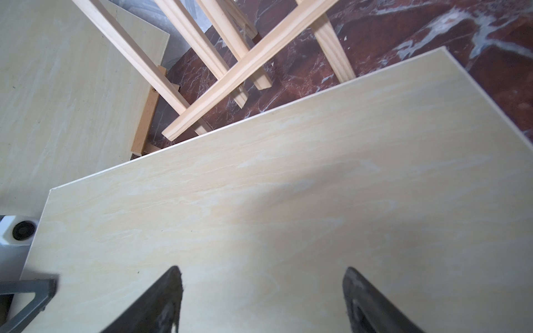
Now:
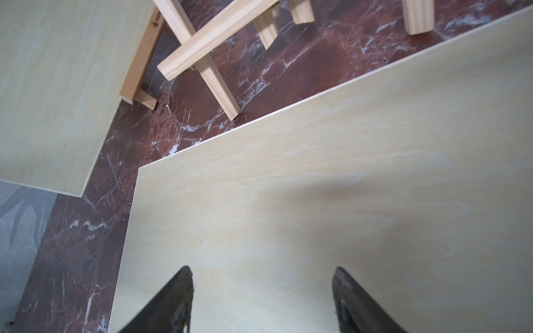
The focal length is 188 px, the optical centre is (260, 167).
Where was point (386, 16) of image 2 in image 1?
[327, 71]
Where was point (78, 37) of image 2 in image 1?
[96, 111]
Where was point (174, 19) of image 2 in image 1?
[172, 98]
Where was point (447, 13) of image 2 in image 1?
[365, 67]
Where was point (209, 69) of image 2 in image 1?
[201, 126]
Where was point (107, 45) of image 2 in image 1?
[118, 113]
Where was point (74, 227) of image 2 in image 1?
hidden
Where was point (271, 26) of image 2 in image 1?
[242, 93]
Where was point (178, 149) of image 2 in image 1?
hidden
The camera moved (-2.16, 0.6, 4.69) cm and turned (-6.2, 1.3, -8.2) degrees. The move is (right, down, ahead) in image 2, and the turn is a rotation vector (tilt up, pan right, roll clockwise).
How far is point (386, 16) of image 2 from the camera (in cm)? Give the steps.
Match in image 1: (327, 71)
Lens distortion: small, but non-square pixels can throw off triangulation
Depth ~ 16.5 cm
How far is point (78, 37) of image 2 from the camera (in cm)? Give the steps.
Match in image 1: (96, 111)
Lens distortion: small, but non-square pixels can throw off triangulation
Depth ~ 29.3 cm
